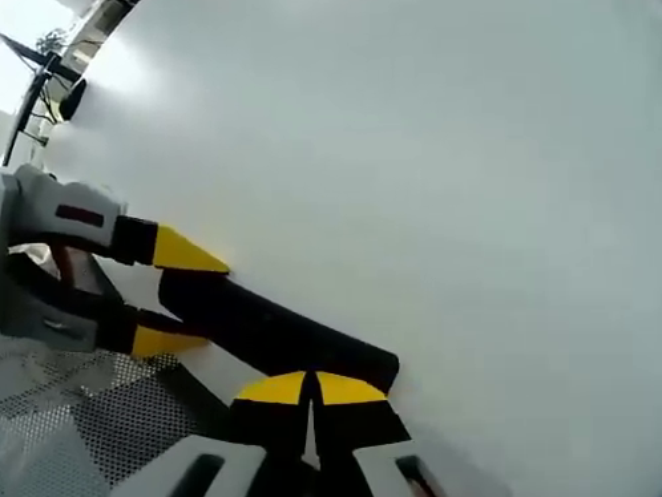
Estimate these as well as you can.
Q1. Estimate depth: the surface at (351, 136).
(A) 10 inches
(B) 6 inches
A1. B

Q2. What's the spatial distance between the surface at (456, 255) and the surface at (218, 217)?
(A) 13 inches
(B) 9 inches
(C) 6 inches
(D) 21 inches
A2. C

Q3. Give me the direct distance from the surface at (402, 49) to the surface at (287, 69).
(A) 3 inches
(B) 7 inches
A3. A

